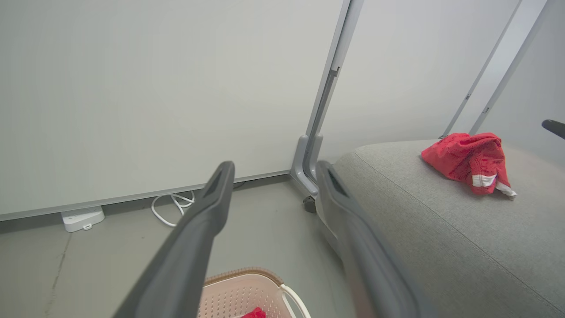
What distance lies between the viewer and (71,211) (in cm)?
56.9

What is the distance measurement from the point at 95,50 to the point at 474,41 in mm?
1480

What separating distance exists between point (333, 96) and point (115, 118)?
670 mm

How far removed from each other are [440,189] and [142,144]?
0.709 meters

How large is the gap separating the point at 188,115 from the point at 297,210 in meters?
0.505

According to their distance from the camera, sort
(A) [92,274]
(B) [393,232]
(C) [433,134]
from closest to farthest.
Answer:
(B) [393,232]
(A) [92,274]
(C) [433,134]

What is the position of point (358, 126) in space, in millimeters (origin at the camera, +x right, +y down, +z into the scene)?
(339, -115, 968)

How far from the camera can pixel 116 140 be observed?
0.525 m

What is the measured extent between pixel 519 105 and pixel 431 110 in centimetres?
40.8

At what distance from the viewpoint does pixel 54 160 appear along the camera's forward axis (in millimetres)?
478

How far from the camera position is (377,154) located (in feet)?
1.806

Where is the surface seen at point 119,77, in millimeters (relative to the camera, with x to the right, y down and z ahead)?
(-360, -165, 464)

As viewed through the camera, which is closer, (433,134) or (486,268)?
(486,268)

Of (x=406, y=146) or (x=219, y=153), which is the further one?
(x=219, y=153)

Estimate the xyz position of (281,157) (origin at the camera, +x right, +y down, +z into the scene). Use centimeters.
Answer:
(-0.5, 2.2, 84.2)

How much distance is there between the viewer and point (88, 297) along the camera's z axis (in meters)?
0.445

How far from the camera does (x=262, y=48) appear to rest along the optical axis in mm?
586

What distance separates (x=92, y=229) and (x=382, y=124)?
3.827ft

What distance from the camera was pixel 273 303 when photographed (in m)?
0.419

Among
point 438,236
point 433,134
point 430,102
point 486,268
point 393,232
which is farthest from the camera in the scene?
point 433,134

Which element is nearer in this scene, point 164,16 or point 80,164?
point 164,16

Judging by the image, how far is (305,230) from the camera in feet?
2.435

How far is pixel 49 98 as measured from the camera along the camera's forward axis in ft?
1.376
